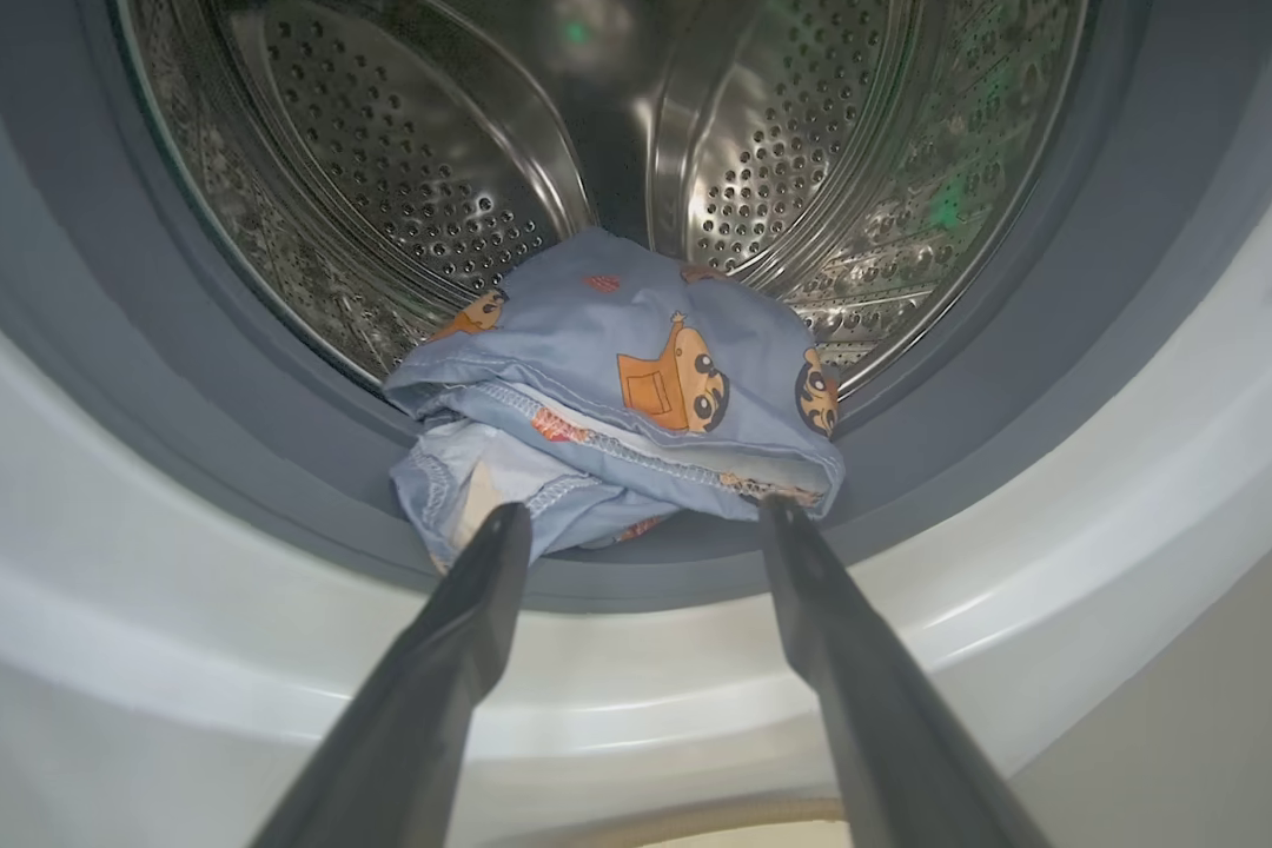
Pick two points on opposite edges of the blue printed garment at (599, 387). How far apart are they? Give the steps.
Physical size ≈ 16.4 cm
Edge pixels: (411, 414), (818, 356)
Size in the image = √((818 − 411)² + (414 − 356)²) = 411 px
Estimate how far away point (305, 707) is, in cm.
20.7
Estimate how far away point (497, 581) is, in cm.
8.6
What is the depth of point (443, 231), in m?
0.488
